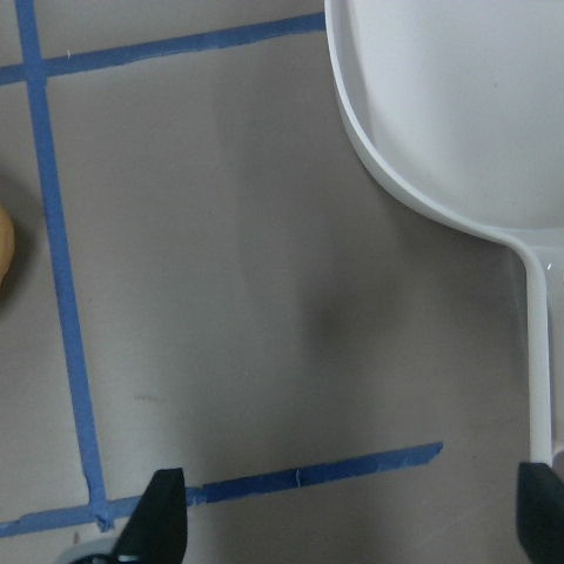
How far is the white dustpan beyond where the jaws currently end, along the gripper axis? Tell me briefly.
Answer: 15.0 cm more.
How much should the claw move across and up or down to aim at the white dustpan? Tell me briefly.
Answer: 10.1 cm right and 13.0 cm up in the gripper's frame.
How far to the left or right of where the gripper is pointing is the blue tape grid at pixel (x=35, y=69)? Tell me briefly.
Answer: 15.9 cm left.
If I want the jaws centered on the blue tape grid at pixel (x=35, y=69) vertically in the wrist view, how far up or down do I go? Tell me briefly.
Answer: Roughly 15.7 cm up.
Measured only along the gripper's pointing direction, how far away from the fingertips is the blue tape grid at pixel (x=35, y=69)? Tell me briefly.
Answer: About 15.1 cm along the axis.
